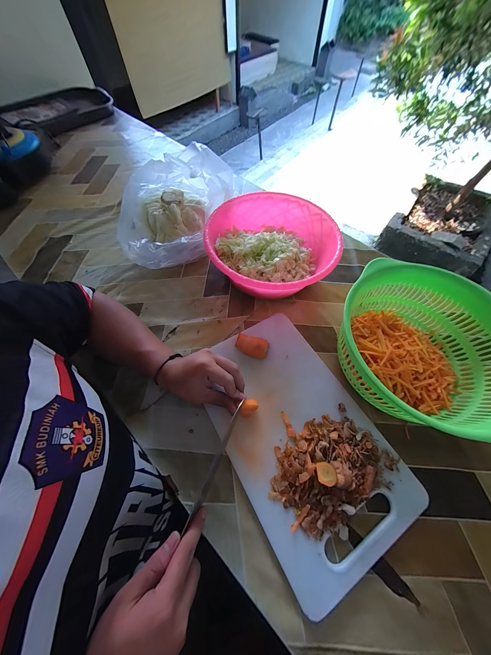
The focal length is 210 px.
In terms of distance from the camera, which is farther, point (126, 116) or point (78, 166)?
point (126, 116)

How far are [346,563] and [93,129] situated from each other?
122.4 centimetres

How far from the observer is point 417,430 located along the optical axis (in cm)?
30.9

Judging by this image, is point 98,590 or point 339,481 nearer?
point 98,590

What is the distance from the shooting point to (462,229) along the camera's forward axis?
1.59m

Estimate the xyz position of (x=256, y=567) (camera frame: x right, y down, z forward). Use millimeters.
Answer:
(13, 275, 241)

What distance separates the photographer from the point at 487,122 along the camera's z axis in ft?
5.01

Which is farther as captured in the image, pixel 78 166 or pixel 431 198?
pixel 431 198

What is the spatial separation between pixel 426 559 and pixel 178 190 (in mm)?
671

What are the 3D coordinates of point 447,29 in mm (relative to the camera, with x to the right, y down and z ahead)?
(819, -1208, 851)

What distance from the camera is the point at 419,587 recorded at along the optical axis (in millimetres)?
236

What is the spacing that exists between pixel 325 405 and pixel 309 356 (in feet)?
0.26

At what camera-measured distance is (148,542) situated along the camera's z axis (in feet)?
0.82

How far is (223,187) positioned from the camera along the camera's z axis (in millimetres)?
423

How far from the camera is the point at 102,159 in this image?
618mm

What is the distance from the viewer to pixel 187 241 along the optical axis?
0.40 m

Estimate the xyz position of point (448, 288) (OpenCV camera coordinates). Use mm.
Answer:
(294, -56, 304)

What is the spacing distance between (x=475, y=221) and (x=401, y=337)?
2.12 meters

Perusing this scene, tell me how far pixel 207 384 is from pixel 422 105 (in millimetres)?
2195

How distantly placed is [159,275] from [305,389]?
0.36 meters

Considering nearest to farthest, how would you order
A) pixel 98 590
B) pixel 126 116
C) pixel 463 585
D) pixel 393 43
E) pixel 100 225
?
pixel 98 590, pixel 463 585, pixel 100 225, pixel 126 116, pixel 393 43

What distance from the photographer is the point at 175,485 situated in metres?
0.27

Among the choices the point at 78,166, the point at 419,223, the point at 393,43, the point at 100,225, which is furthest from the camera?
the point at 419,223
